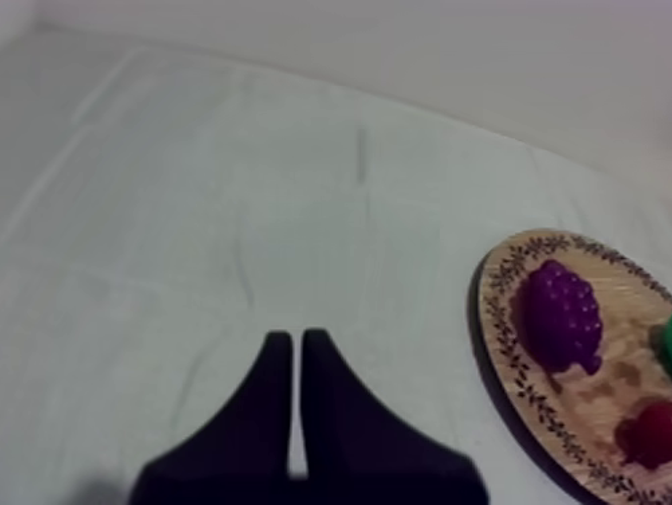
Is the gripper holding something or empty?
Empty

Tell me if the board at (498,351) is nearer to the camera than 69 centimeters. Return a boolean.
True

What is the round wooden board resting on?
A white surface

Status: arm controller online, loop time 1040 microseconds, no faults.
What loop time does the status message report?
1040 microseconds

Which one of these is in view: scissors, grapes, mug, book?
Grapes

